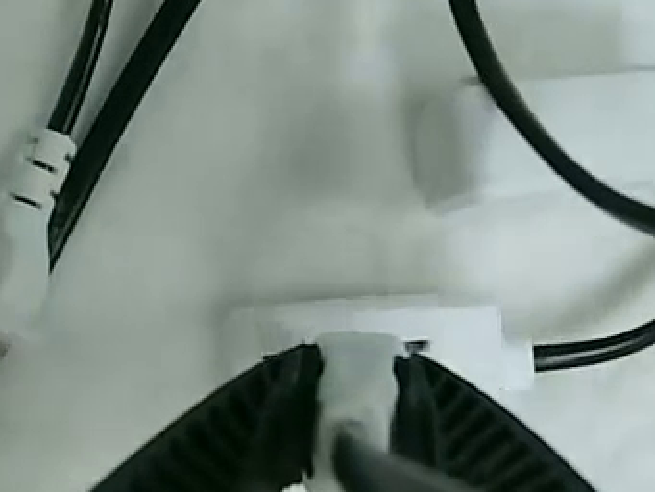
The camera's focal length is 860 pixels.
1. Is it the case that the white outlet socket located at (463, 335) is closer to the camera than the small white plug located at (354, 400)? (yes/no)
No
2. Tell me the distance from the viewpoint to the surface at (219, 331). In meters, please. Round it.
Approximately 0.16 m.
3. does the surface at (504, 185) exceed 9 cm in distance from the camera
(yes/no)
Yes
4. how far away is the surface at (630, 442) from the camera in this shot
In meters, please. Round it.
Roughly 0.17 m.
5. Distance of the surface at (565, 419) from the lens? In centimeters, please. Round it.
17 cm, roughly.
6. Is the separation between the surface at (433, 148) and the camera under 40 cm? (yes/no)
Yes
